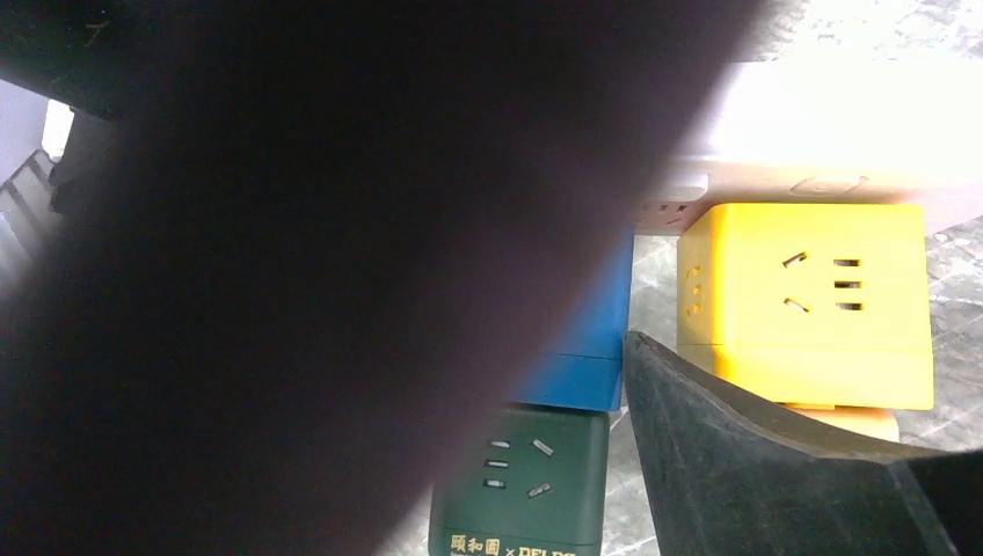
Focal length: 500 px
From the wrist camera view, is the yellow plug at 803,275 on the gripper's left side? no
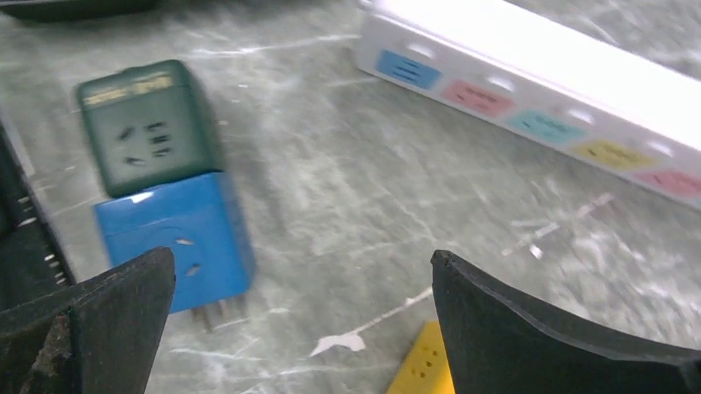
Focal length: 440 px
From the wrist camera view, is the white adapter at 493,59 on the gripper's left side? no
